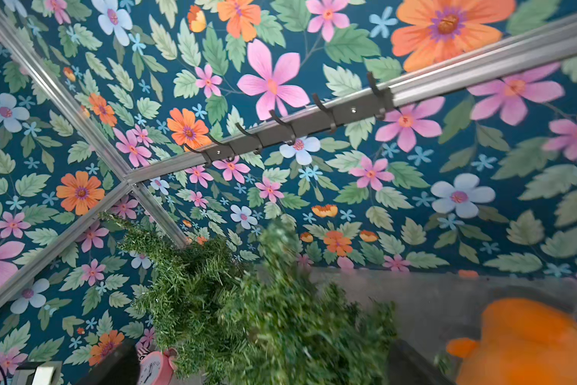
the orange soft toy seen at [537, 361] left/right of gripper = Right.
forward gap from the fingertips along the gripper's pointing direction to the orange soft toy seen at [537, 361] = 15.0 centimeters.
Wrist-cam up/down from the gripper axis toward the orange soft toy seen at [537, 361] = Down.
